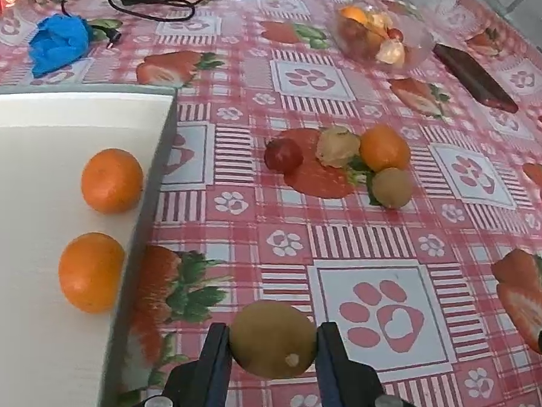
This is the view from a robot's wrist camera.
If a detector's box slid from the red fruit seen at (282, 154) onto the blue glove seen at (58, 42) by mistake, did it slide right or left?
Left
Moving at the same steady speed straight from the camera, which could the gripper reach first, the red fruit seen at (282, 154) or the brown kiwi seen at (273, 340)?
The brown kiwi
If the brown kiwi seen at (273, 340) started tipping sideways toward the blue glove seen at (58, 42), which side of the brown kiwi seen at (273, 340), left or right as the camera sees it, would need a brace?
Left
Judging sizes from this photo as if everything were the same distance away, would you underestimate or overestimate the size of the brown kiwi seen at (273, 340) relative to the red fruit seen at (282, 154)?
Overestimate
